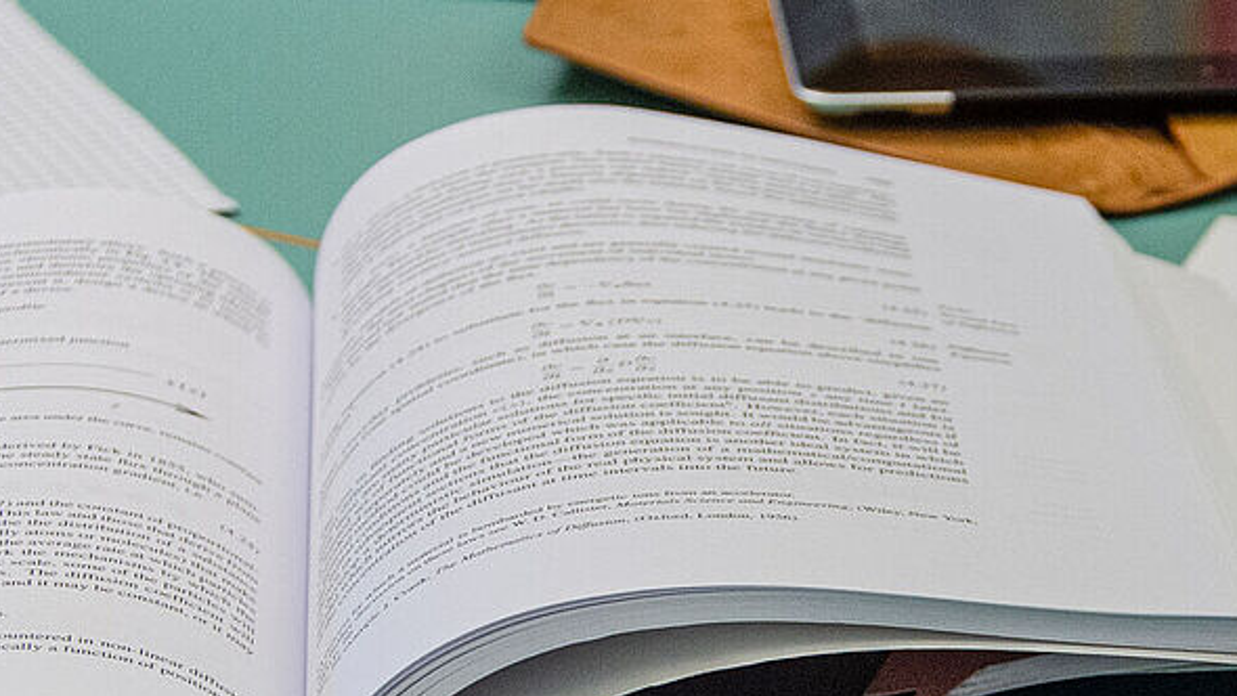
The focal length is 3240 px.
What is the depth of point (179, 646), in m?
0.543
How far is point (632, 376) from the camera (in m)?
0.571
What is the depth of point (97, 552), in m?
0.553
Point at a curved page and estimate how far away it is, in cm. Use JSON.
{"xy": [726, 393], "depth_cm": 57.2}
